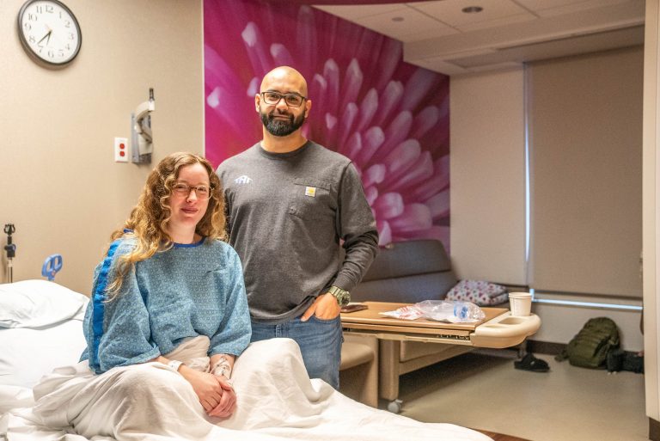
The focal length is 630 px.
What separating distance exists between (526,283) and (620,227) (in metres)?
0.93

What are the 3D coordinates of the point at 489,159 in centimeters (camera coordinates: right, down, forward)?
(147, -56, 577)

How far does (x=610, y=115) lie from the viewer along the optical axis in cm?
518

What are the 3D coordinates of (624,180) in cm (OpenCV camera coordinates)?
(240, -33, 512)

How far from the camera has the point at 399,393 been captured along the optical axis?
4199 mm

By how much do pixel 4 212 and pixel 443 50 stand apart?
355 centimetres

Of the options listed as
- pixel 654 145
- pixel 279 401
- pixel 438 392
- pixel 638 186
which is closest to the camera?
pixel 279 401

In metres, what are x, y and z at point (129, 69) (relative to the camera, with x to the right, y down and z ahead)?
(-1.04, -0.79, 3.26)

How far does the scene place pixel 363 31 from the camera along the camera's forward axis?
490 cm

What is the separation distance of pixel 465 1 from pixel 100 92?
2507 millimetres

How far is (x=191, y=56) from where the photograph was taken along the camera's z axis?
11.8ft

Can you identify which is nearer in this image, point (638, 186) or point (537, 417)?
point (537, 417)

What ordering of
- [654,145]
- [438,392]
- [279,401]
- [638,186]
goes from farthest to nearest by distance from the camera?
[638,186] > [438,392] > [654,145] > [279,401]

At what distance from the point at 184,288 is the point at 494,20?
145 inches

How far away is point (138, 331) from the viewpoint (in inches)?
67.3

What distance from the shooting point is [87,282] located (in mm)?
3098

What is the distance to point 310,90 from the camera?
4.45 meters

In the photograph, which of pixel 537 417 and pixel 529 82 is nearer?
pixel 537 417

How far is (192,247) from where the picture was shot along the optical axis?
6.31 feet

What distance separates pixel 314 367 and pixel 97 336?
0.74 metres

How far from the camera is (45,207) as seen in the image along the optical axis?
9.55 ft

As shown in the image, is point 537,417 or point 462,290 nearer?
point 537,417

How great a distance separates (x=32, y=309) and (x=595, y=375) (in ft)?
12.9
